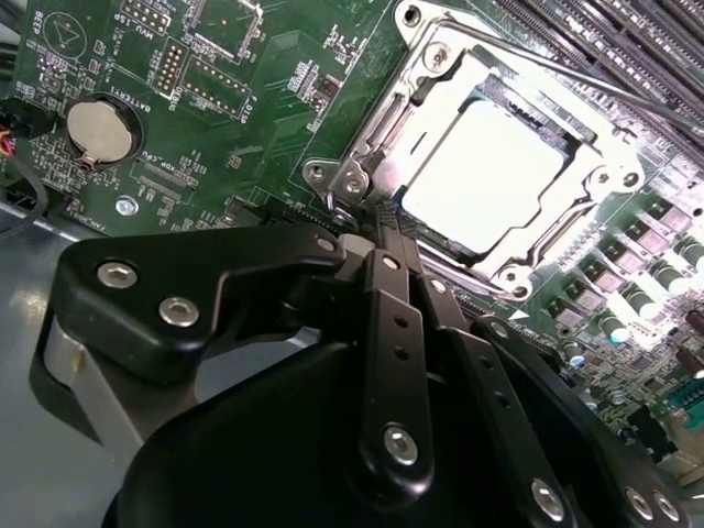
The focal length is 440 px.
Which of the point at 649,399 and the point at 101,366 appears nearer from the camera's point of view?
the point at 101,366

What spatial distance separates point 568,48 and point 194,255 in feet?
0.398

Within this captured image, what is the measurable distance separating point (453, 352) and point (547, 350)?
0.113 metres

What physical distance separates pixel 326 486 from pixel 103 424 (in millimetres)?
36

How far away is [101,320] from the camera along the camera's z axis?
67mm

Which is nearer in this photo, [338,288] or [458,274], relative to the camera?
[338,288]

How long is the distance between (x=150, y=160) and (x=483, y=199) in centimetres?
11.4

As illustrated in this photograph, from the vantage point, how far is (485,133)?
0.443 ft

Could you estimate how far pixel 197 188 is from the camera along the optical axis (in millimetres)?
154

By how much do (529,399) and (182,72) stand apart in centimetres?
13.4

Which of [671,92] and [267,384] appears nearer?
[267,384]

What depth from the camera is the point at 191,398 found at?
70mm

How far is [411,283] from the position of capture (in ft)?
0.401

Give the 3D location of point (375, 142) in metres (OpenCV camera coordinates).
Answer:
(0.008, -0.038, 0.139)

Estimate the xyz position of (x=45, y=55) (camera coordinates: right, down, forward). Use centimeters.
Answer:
(-9.3, -6.3, 13.2)

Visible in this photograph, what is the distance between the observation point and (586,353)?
19.0 centimetres

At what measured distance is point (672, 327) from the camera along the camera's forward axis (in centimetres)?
18.5

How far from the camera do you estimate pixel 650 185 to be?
152 millimetres

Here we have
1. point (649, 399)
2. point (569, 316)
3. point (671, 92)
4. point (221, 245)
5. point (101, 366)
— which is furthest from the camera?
point (649, 399)

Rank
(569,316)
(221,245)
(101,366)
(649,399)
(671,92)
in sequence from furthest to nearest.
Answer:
1. (649,399)
2. (569,316)
3. (671,92)
4. (221,245)
5. (101,366)

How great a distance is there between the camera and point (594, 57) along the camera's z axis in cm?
12.9

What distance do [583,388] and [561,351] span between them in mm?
28

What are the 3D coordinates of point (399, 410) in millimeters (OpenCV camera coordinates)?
(8, 23, 69)
